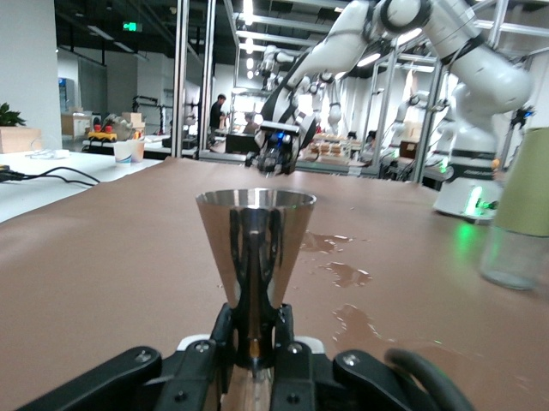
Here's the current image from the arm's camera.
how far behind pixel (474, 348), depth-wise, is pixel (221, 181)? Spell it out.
seven hundred seventy-three millimetres
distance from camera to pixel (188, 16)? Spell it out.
one thousand four hundred eighteen millimetres
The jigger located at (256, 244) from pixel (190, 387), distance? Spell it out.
forty-five millimetres
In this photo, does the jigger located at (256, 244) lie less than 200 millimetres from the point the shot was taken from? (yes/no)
yes
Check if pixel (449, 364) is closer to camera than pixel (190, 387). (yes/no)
no
